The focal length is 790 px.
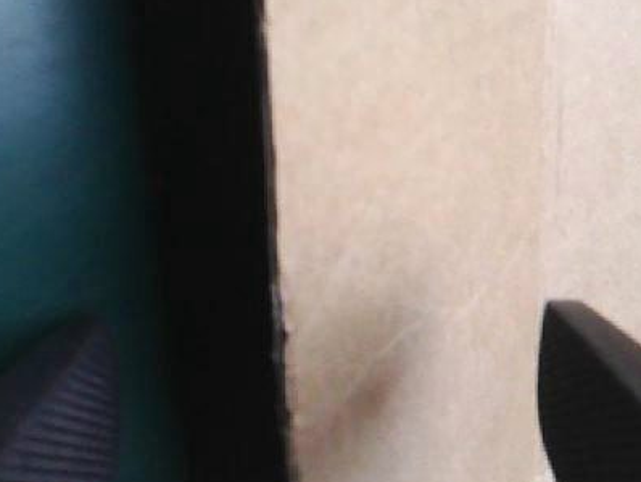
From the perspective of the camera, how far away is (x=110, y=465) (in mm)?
118

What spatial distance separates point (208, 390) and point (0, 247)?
45 mm

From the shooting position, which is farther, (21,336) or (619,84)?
(619,84)

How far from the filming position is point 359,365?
121 mm

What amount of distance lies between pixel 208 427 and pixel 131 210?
0.144 ft

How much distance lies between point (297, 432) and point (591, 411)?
3.9 cm

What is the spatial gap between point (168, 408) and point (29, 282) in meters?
0.03

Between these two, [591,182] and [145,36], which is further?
[591,182]

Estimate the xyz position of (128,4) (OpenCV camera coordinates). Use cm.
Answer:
(-2.7, -3.3, 10.9)

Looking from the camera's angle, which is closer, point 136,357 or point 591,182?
point 136,357

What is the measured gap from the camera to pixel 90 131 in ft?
0.37

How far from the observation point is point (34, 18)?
0.339ft

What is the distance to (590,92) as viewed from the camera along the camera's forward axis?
0.18 metres

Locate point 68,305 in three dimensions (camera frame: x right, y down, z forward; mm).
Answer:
(-37, 9, 119)

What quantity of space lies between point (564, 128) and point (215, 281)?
0.294 feet

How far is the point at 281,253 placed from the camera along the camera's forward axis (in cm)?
10.2

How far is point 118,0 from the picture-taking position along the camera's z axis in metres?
0.11

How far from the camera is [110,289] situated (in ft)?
0.40

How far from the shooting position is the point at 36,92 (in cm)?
10.7

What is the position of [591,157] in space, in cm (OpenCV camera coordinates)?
(6.4, -2.0, 18.7)

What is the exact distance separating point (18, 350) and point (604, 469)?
0.08 m
